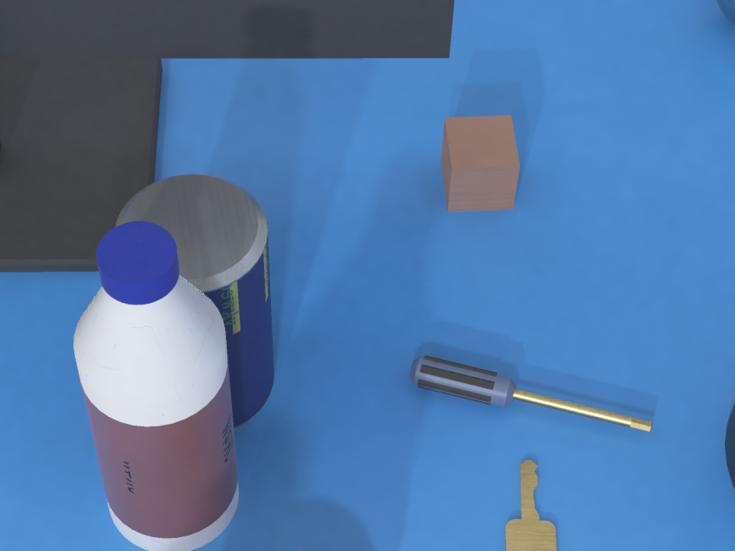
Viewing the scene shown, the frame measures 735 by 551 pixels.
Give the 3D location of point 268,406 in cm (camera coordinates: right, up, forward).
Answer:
(-4.8, -6.4, 76.6)

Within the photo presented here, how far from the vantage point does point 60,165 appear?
843 millimetres

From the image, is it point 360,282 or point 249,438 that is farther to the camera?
point 360,282

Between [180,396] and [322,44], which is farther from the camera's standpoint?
[322,44]

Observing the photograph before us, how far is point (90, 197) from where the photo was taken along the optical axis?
0.83m

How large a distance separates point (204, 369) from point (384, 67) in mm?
334

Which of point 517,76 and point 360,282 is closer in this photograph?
point 360,282

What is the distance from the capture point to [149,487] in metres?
0.67

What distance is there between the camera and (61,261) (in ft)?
2.64

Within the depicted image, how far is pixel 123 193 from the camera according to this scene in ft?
2.73

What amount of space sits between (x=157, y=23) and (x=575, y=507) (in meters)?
0.31

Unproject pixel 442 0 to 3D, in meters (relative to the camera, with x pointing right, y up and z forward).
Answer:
(0.037, 0.136, 0.776)

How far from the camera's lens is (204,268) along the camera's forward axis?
2.175ft

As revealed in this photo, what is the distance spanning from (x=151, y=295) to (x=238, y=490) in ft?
0.58

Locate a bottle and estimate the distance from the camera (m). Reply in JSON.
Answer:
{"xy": [158, 394], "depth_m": 0.614}

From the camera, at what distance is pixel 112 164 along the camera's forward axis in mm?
844

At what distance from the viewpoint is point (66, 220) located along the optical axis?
2.691ft

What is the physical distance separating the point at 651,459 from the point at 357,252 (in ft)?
0.61
